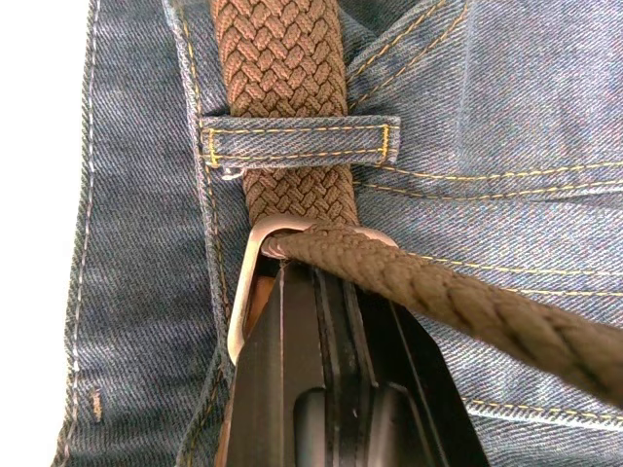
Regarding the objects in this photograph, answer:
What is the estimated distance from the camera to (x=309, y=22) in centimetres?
9.5

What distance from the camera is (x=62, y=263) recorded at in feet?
0.35

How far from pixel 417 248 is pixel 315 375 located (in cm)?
6.0

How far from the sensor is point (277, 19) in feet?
0.31

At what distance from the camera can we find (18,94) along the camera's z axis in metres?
0.11

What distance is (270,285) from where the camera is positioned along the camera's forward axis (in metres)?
0.09

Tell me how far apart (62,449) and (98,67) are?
3.98 inches

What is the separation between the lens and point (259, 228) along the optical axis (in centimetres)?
9.4

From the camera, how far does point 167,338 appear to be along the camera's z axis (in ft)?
0.32

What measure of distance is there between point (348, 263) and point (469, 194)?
0.06m

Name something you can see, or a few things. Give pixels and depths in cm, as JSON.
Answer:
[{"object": "braided belt", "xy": [282, 67], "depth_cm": 9.5}, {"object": "buckle", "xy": [254, 263], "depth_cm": 9.2}]

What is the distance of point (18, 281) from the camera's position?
4.20 inches

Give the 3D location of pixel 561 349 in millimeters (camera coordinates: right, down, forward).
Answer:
(29, 14, 45)

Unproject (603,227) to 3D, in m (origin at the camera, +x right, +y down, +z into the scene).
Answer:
(0.085, -0.001, 0.111)
